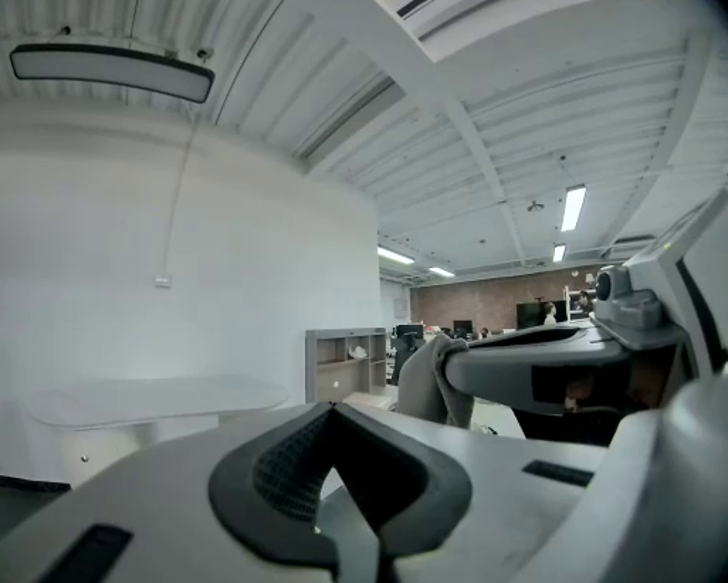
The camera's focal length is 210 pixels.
Input: Need to know if the surface at x=420, y=199 is further from the camera than the surface at x=291, y=115. Return JSON.
Output: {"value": true}
Input: Please report the distance between the lens and the surface at x=420, y=263. Use m. A rough figure will do. Return JSON.
Output: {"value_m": 4.4}
Input: What's the camera depth reading for the surface at x=505, y=390? Use m. A rough figure will do. Return JSON.
Output: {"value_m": 0.1}
Input: Work out which of the surface at x=381, y=168 and the surface at x=260, y=290 is closer to the camera. Return JSON.
Output: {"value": "surface at x=260, y=290"}
Input: Calculate the distance from the surface at x=260, y=290 to the surface at x=381, y=168. Use m. A rough figure will do. Return JSON.
Output: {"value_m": 1.7}
Input: Along the viewing direction, how far away is the surface at x=156, y=192? Use m. A rough figure will do. Return JSON.
Output: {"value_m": 0.9}
